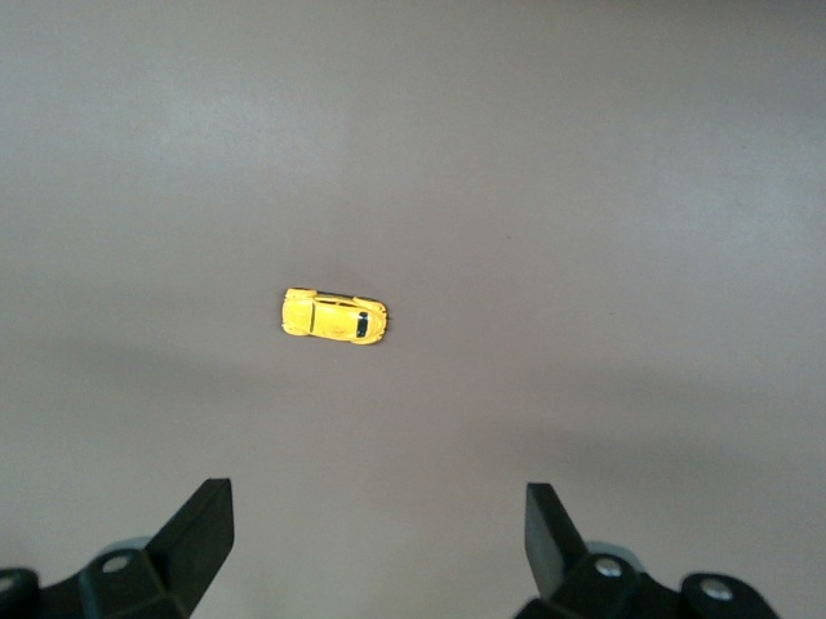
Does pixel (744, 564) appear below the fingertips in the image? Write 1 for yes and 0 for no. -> 1.
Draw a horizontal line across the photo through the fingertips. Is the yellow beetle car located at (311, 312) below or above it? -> Above.
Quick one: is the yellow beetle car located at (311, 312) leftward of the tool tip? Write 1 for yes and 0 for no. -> 1
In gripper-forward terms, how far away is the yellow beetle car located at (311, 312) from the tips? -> Approx. 33.3 centimeters.
